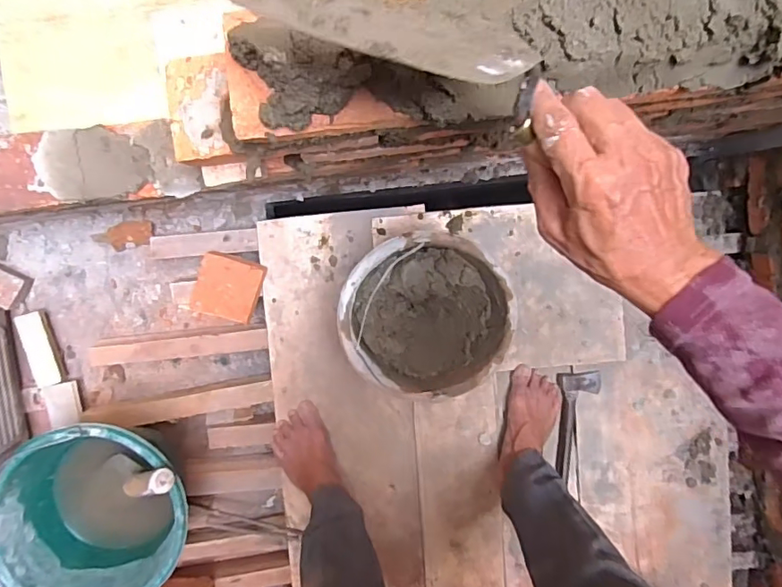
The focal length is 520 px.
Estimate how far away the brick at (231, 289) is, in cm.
86.6
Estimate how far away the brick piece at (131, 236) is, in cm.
91.6
